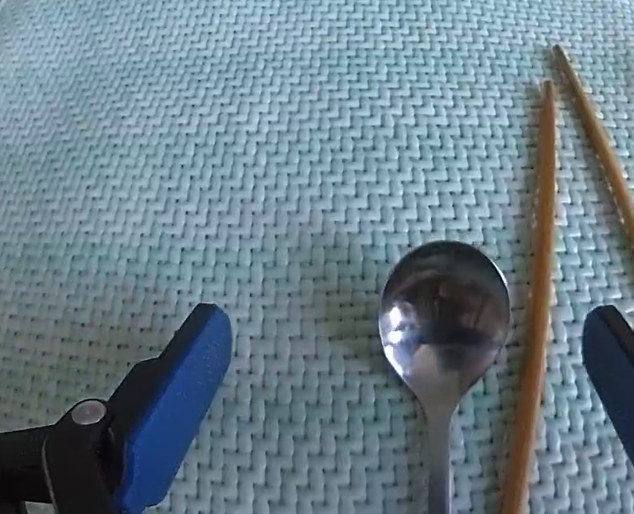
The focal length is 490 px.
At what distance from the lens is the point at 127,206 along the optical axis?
168 mm

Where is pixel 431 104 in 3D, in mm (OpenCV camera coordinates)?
(43, -57, 175)

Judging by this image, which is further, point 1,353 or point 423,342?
point 1,353

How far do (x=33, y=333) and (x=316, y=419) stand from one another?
10.1 cm

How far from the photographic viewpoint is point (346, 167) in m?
0.17

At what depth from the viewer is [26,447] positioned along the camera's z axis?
75 mm

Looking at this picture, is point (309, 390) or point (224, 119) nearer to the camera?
point (309, 390)

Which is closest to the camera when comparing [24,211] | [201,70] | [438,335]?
[438,335]

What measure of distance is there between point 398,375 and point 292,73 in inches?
4.84

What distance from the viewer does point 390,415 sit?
0.435 feet

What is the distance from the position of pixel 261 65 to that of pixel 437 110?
7.5 centimetres

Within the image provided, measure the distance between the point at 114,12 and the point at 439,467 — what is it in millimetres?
244

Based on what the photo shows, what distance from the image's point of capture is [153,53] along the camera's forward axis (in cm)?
20.1

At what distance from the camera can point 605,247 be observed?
0.14m

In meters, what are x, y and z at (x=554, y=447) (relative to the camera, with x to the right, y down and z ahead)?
(0.064, 0.057, 0.122)

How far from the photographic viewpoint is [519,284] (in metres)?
0.14

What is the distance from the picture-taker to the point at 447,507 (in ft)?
0.39

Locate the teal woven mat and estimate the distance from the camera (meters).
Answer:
(153, 97), 0.189 meters

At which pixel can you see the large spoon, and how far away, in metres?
[444, 366], 0.123 metres
